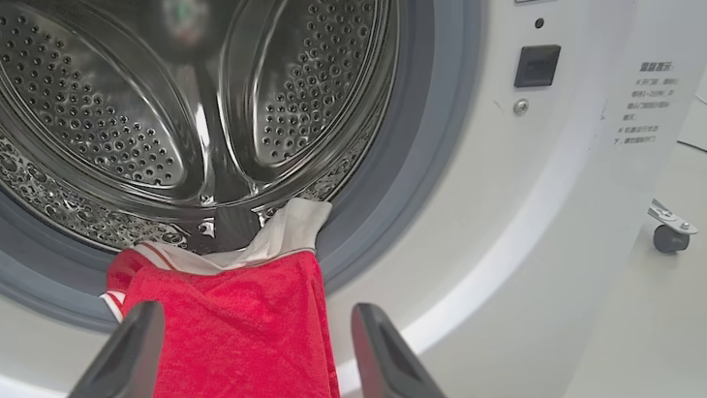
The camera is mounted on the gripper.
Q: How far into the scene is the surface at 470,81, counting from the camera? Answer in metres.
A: Roughly 0.272m
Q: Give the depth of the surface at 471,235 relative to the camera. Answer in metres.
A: Roughly 0.309m
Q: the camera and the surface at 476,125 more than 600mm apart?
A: Nope
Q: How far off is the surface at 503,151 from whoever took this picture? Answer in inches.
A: Roughly 11.5in
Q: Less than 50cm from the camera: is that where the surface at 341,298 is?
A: Yep
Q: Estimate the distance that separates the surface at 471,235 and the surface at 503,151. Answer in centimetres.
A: Roughly 5.3cm
